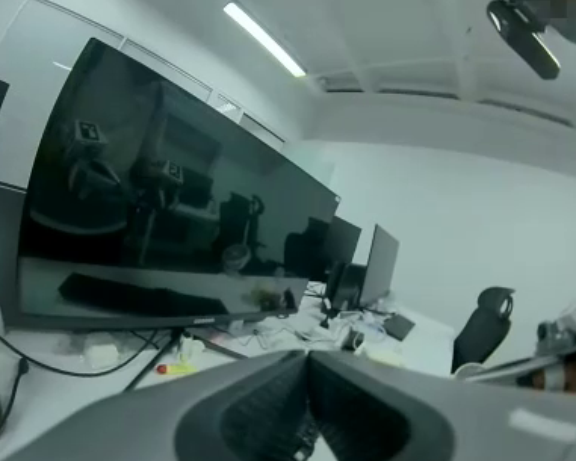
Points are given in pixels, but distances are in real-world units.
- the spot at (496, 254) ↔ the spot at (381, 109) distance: 96.9 inches
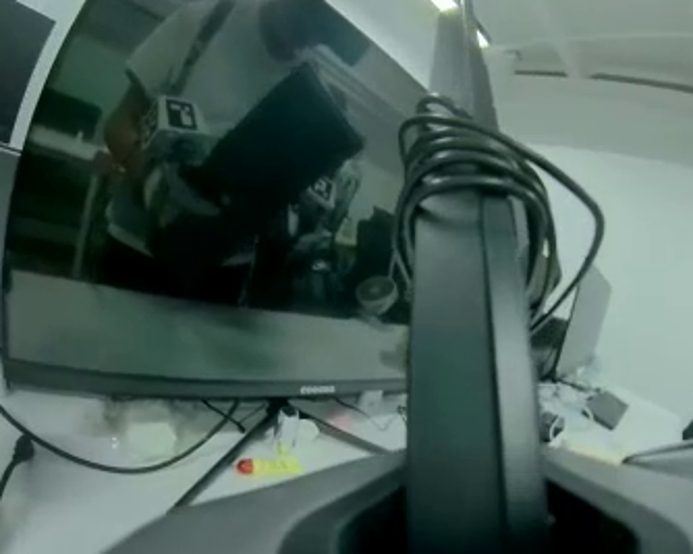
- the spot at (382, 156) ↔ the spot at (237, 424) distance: 14.8 inches
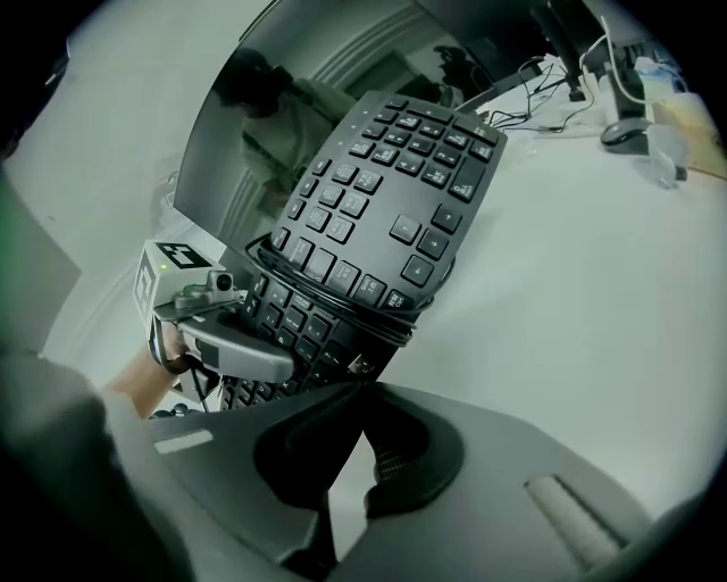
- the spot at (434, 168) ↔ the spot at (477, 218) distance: 5.5 inches
